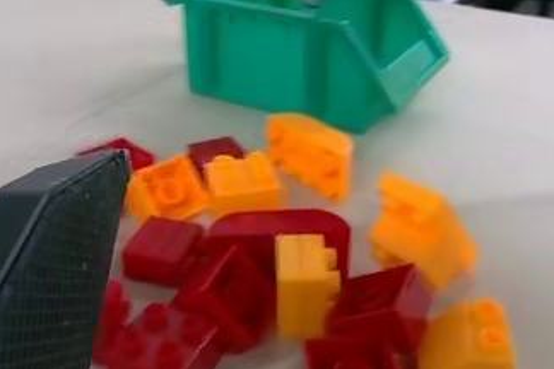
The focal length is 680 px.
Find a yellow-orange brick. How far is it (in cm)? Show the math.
Pixel: (465, 356)
Endpoints: (418, 359), (513, 359)
Size in pixels = 513 - 418 = 95 px
Real size ≈ 3.4 cm
Distance from the camera = focal length · real size / size in pixels = 680 · 3.4 / 95 = 24.3 cm
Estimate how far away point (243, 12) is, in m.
0.425
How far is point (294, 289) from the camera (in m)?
0.251
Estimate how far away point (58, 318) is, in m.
0.075
